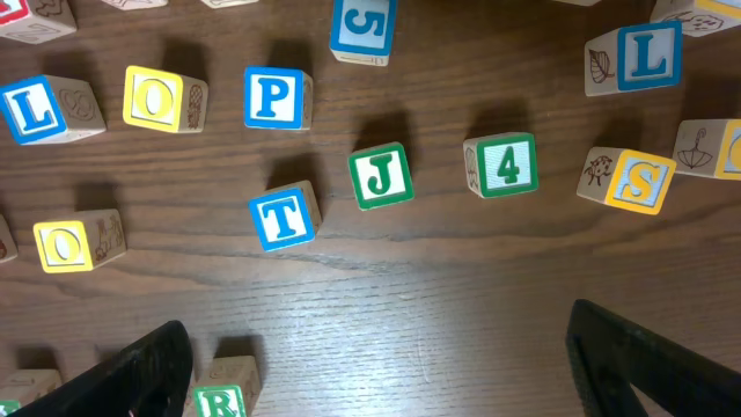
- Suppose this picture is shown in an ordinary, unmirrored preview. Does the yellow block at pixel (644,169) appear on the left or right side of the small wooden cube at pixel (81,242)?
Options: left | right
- right
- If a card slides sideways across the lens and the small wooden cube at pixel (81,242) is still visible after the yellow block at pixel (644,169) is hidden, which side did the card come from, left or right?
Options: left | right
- right
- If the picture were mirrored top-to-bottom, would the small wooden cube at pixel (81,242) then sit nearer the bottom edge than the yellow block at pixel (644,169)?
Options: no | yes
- no
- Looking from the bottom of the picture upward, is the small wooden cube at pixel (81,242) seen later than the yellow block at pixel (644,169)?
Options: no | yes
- no
